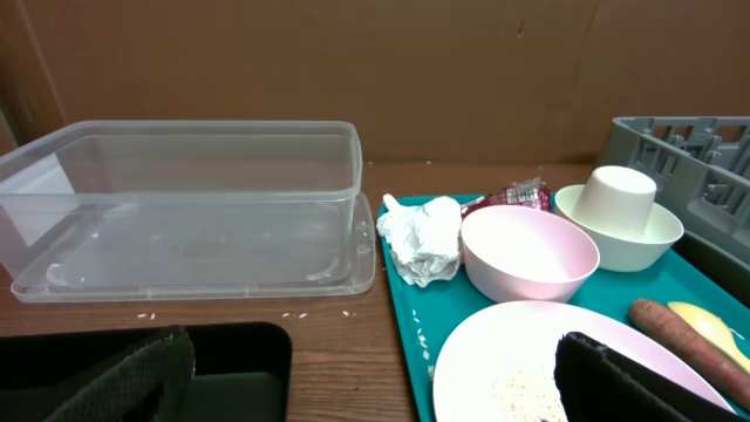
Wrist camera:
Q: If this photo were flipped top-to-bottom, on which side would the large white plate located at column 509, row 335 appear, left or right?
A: Right.
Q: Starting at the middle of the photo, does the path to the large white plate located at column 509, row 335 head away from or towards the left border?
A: Away from.
